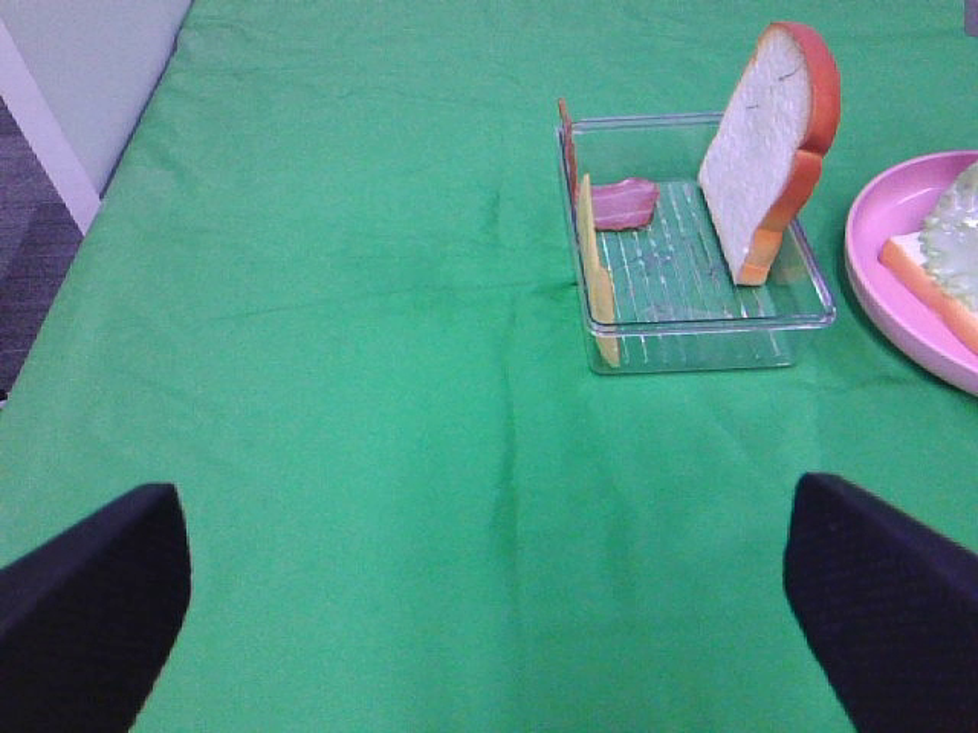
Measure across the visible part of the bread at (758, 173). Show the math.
Real span ≈ 13.5 cm
Endpoints: (724, 252), (818, 35)
Span in pixels = √((818 - 724)² + (252 - 35)²) = 236 px
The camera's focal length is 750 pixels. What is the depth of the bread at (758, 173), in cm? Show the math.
Depth = focal length · real span / span in pixels = 750 · 13.5 / 236 = 42.9 cm
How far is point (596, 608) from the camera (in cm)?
35.4
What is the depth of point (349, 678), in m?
0.338
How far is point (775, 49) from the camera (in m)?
0.435
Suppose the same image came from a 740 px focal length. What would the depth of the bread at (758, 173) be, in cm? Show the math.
Depth = focal length · real span / span in pixels = 740 · 13.5 / 236 = 42.3 cm
